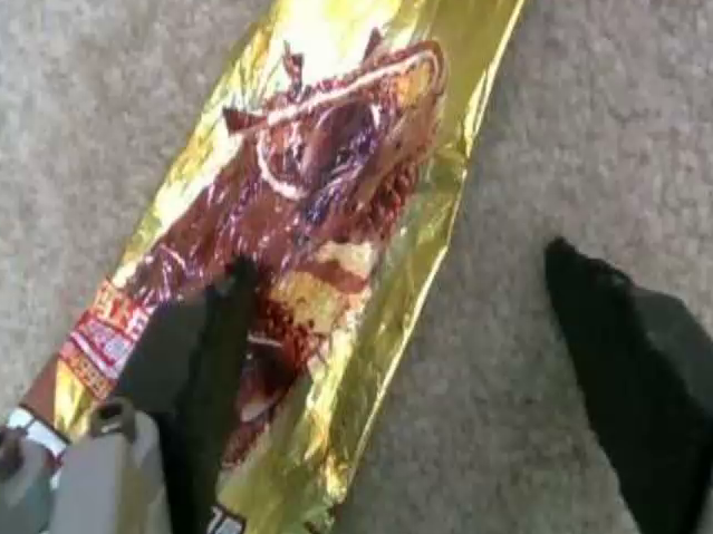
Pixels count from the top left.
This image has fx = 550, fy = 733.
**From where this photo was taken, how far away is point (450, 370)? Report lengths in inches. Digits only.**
4.7

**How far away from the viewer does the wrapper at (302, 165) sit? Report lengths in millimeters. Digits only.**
129

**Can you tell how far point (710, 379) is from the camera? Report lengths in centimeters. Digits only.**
8.3

